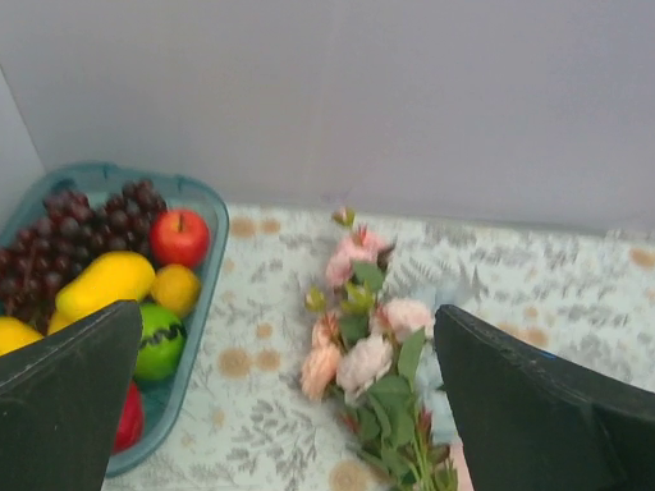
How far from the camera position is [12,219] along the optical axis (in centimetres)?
56.0

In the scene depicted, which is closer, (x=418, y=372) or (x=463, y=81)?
(x=418, y=372)

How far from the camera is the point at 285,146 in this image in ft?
2.20

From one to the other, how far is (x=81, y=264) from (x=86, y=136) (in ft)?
0.65

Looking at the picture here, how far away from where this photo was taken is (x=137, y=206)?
58.3cm

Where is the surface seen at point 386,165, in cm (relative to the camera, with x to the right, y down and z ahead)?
(8.1, -11.1, 70.5)

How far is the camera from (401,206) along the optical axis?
2.538 feet

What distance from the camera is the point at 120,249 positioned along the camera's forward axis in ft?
1.83

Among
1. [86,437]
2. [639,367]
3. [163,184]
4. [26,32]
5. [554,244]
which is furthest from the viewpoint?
[554,244]

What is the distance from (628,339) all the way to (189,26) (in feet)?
2.26

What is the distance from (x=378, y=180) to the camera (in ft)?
2.39

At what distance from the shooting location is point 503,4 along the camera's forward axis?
1.736 ft

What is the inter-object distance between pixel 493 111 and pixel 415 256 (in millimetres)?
218

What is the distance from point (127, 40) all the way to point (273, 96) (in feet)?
0.57

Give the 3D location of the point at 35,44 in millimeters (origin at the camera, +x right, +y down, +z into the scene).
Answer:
(-327, -226, 537)

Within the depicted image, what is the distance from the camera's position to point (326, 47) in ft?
1.84

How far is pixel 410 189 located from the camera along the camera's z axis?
0.74 meters

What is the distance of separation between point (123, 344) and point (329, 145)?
0.57m

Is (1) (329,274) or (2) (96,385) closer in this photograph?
(2) (96,385)

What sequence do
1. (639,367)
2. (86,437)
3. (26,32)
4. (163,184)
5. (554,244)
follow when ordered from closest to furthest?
(86,437)
(26,32)
(163,184)
(639,367)
(554,244)

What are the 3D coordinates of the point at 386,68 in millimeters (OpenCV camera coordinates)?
(67, -203, 583)

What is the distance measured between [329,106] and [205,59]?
0.519 feet

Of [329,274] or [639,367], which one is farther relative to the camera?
[639,367]
